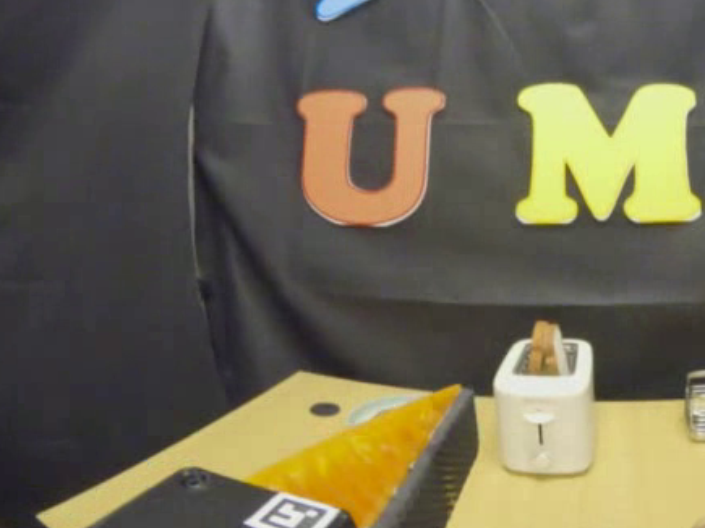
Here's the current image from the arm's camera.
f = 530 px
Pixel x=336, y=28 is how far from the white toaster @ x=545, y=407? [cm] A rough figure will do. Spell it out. Ninety-five centimetres.
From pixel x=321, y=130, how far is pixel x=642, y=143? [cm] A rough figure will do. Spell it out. Sixty-five centimetres.
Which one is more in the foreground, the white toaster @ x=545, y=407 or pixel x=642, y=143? The white toaster @ x=545, y=407.
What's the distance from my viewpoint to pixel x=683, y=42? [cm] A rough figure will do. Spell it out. Seventy-seven centimetres.
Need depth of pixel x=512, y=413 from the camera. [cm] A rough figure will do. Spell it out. Sixty-two centimetres.
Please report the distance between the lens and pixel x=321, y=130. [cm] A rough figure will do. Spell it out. One hundred nine centimetres.
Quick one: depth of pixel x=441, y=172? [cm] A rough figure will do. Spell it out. Ninety-nine centimetres.
